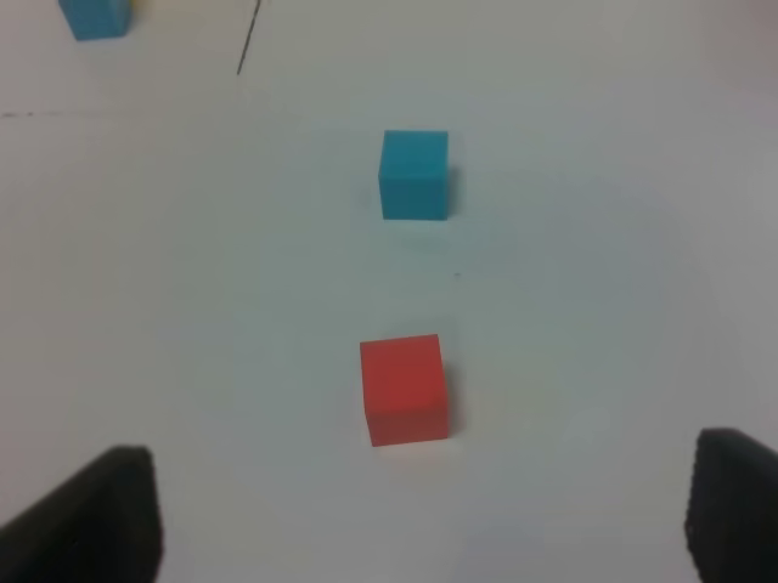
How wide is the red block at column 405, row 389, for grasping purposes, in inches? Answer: 1.6 in
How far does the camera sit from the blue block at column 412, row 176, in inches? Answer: 17.4 in
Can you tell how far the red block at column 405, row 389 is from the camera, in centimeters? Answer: 35.6 cm
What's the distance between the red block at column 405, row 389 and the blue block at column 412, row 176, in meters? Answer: 0.145 m
